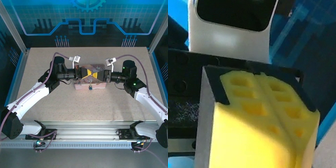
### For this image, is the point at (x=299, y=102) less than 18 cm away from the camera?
yes

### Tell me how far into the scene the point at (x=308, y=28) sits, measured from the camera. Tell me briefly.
I'd say 73.0 cm.

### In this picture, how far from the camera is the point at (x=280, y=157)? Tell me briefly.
Estimated at 9.5 cm.

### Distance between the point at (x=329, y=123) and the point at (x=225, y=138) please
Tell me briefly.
Best guess: 68.9 cm.

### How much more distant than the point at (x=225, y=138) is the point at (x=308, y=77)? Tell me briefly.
Roughly 65.6 cm.

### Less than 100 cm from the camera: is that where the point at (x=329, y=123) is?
yes

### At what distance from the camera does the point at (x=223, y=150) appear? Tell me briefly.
Roughly 10.6 cm from the viewpoint.

